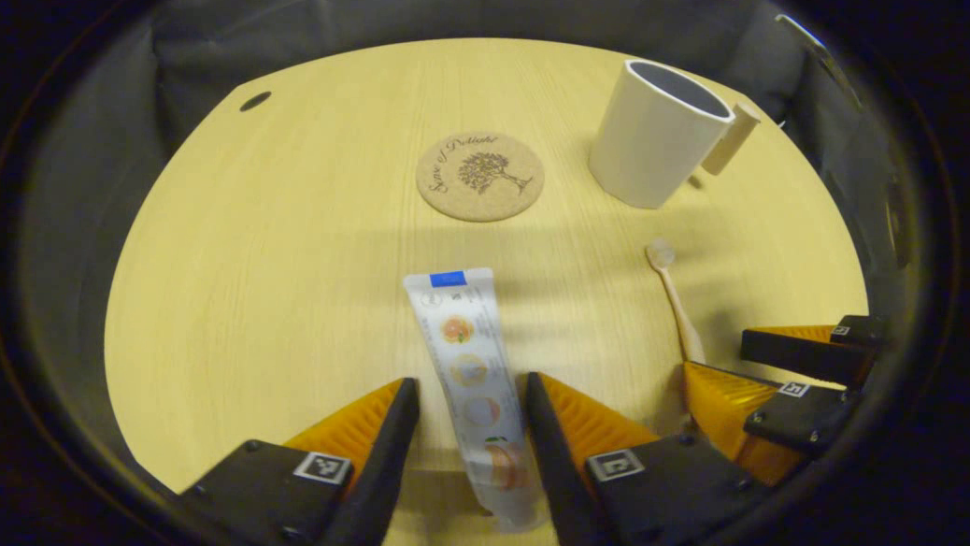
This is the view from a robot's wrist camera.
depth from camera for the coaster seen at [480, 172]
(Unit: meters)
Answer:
0.220
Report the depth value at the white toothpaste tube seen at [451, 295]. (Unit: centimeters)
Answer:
17.4
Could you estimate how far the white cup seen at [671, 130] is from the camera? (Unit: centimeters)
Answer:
13.3
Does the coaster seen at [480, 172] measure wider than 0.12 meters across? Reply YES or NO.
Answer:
NO
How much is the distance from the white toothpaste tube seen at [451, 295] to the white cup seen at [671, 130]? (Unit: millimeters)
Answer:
177
